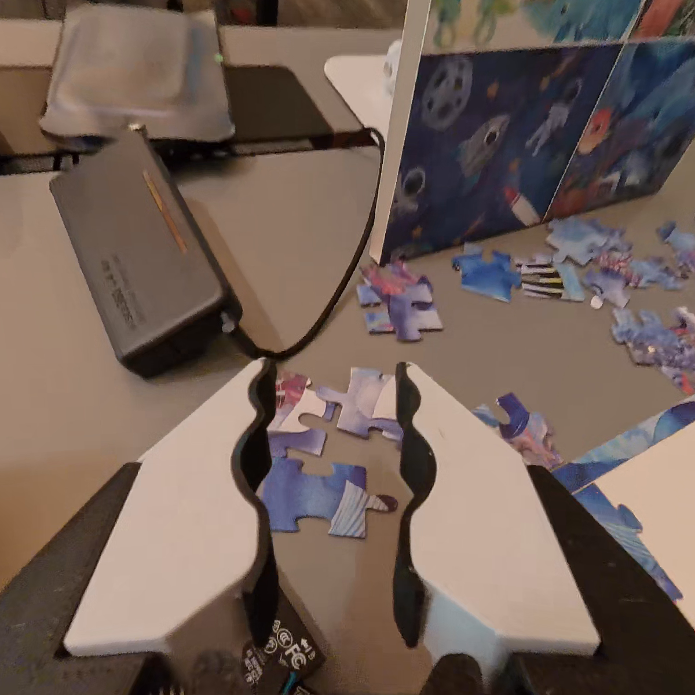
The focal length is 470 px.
10 inches: is the black sticker at (x=281, y=655) farther than that from the camera? True or false? Answer: false
4 inches: is the black power brick at (x=143, y=259) farther than that from the camera? True or false? Answer: true
20 inches: is the spot at pixel (x=269, y=277) farther than that from the camera? True or false? Answer: false
4 inches: is the spot at pixel (x=351, y=398) farther than that from the camera? True or false? Answer: true
4 inches: is the spot at pixel (x=566, y=516) farther than that from the camera? True or false? Answer: false
